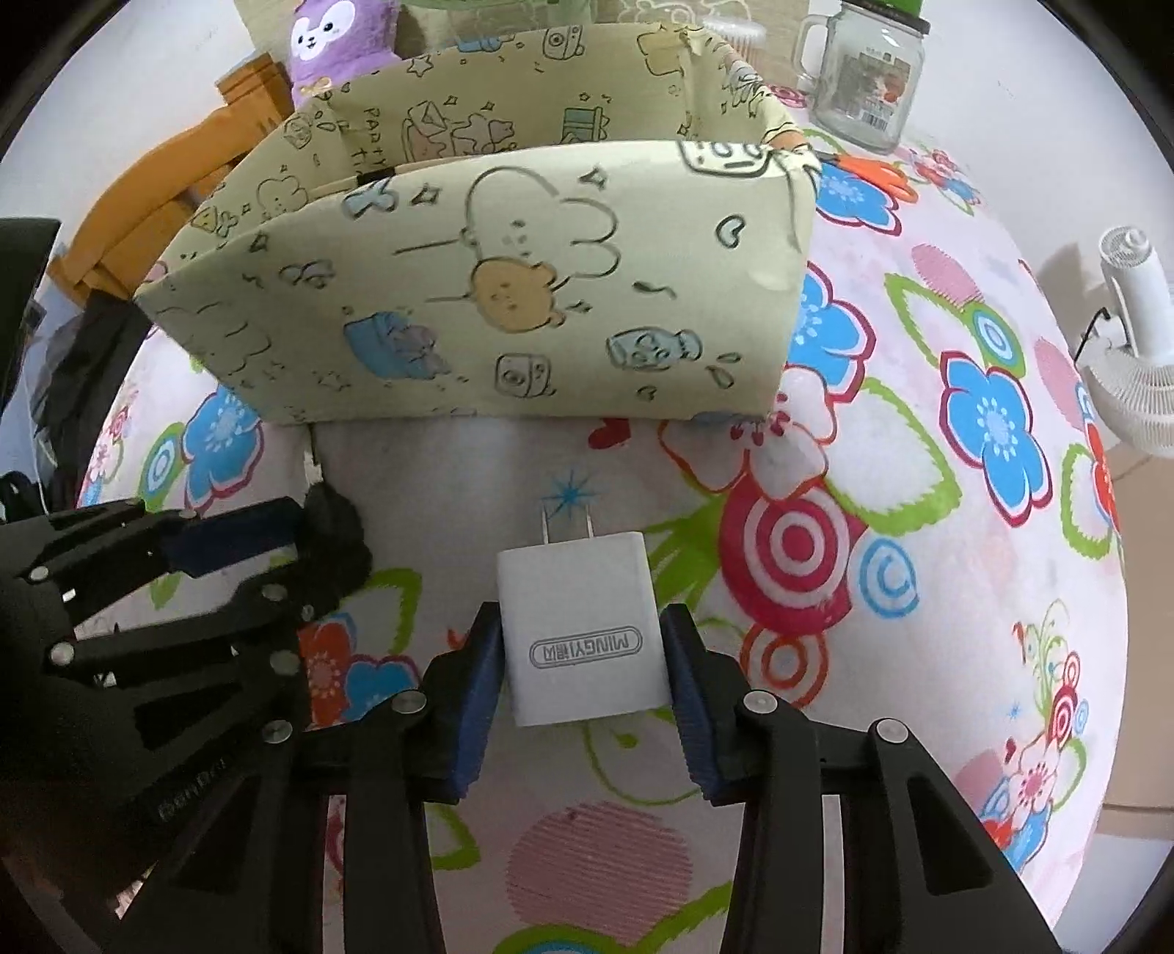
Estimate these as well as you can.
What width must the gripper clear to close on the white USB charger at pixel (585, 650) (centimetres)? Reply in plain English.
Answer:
To grasp the white USB charger at pixel (585, 650), the gripper must open about 3.7 centimetres.
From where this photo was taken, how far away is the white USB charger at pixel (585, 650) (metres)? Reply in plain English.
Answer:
The white USB charger at pixel (585, 650) appears at a camera distance of 0.102 metres.
